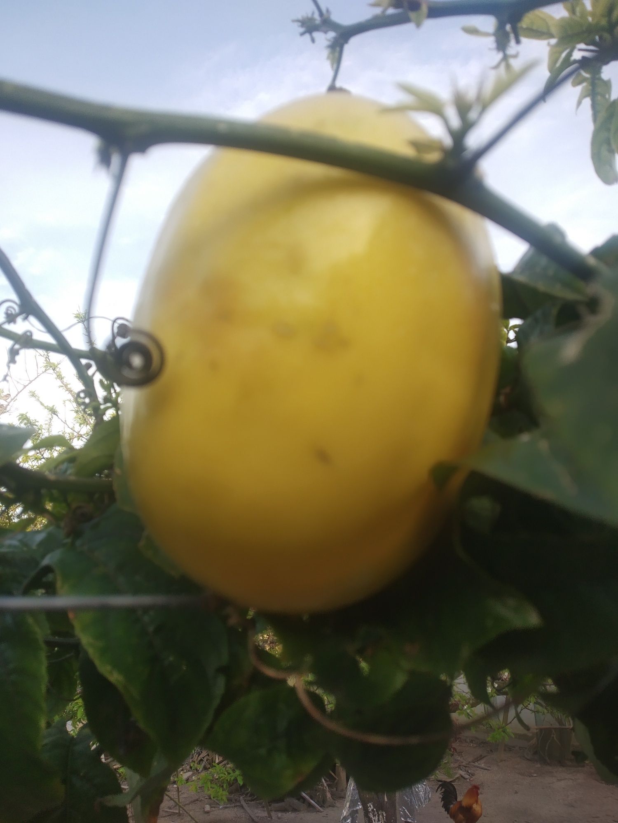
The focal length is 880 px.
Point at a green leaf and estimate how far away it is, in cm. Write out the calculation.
Pixel: (403, 628)
Edges: (291, 665), (511, 593)
Size in the image = sqrt((511 - 291)**2 + (665 - 593)**2) = 231 px
Real size ~ 4.5 cm
Depth = focal length * real size / size in the image = 880 * 4.5 / 231 = 17.1 cm
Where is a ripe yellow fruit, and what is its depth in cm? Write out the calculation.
Pixel: (307, 368)
Edges: (266, 607), (356, 97)
Size in the image = sqrt((356 - 266)**2 + (607 - 97)**2) = 518 px
Real size ~ 8.6 cm
Depth = focal length * real size / size in the image = 880 * 8.6 / 518 = 14.6 cm
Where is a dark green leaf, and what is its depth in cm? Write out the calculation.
Pixel: (145, 637)
Edges: (88, 523), (199, 735)
Size in the image = sqrt((199 - 88)**2 + (735 - 523)**2) = 239 px
Real size ~ 5.4 cm
Depth = focal length * real size / size in the image = 880 * 5.4 / 239 = 19.9 cm
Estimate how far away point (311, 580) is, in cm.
15.2
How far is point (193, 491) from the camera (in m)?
0.14
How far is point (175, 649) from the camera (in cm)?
19.8
